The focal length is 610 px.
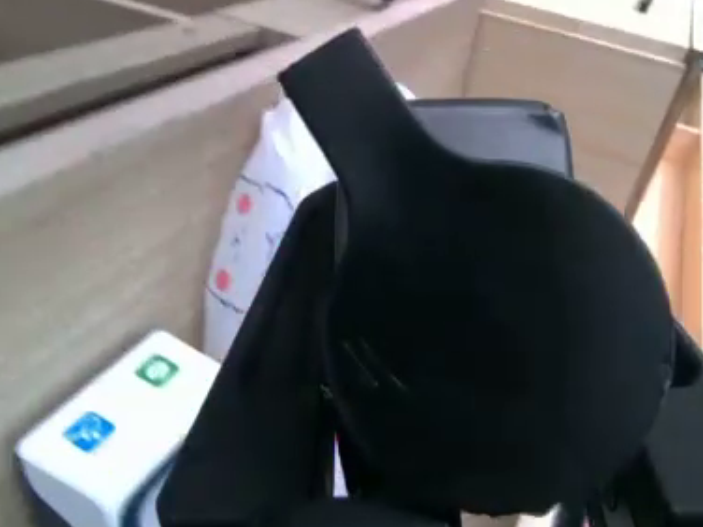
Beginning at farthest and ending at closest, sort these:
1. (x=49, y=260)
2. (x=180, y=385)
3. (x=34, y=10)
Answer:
(x=34, y=10), (x=180, y=385), (x=49, y=260)

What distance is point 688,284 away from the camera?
3.346ft

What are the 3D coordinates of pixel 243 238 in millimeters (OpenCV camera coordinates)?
(-60, -15, 345)

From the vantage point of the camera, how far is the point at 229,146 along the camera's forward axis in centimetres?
32.5

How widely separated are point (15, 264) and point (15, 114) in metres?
0.121

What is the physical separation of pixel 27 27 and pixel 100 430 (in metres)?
0.496

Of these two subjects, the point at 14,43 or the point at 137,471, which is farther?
the point at 14,43

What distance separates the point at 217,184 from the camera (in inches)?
12.98

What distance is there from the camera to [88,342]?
282 millimetres

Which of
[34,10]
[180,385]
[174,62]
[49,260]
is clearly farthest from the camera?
[34,10]

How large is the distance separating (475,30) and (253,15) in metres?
0.322

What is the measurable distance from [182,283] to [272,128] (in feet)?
0.318

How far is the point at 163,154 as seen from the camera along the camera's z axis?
0.918 ft

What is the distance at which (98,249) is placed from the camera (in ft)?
0.865

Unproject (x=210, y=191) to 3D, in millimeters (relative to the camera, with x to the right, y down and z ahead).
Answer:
(-75, -39, 327)

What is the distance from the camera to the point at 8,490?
0.899ft

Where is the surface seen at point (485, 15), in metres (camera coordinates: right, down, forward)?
(0.158, -0.293, 0.698)

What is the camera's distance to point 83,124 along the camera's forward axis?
0.849 feet

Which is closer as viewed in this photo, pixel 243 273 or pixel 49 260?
pixel 49 260

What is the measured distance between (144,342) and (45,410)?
2.13 inches

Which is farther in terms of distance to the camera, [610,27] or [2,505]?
[610,27]

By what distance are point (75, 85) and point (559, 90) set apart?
55.3cm

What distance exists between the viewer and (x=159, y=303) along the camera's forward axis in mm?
323
